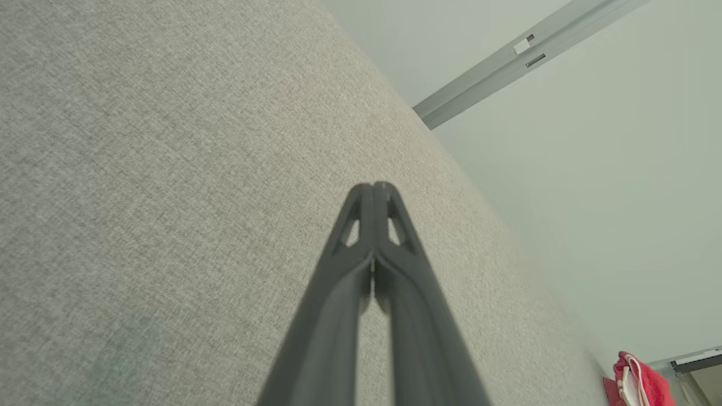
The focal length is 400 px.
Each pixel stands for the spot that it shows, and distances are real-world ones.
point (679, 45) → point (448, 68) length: 37 cm
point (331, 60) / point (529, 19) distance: 46 cm
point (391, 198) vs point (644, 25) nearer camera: point (391, 198)
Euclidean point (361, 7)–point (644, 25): 46 cm
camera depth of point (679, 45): 60 cm
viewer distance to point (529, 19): 63 cm
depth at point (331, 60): 33 cm
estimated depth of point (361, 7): 66 cm
